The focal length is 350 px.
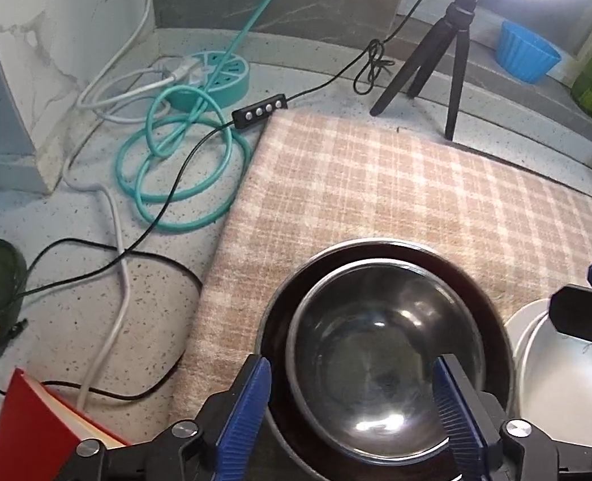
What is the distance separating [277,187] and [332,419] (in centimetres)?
20.1

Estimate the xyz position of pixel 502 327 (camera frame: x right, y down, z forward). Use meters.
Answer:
(0.121, 0.050, 0.174)

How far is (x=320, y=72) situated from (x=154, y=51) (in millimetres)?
265

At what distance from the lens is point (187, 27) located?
1.475ft

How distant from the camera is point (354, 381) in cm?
17.8

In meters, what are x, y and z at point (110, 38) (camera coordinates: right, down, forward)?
(-0.253, -0.265, 0.354)

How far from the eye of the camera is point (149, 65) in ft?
1.50

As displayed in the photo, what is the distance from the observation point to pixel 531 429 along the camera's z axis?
0.200 ft

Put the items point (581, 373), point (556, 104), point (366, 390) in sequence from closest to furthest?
point (366, 390) → point (581, 373) → point (556, 104)

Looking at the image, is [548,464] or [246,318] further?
[246,318]

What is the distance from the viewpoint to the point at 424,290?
0.19m

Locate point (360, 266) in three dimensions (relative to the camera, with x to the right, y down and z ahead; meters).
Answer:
(0.035, 0.014, 0.187)

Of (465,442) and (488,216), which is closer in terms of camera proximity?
(465,442)

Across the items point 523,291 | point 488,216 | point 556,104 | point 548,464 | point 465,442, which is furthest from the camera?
point 556,104

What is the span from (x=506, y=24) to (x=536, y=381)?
0.54 m

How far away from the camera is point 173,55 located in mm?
478

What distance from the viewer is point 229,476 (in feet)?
0.23

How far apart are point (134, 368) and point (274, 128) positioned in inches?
9.96

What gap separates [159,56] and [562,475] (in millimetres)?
626

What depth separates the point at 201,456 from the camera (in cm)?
7.1

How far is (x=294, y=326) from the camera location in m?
0.17

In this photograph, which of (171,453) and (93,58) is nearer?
(171,453)

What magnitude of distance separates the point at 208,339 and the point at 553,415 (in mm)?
267
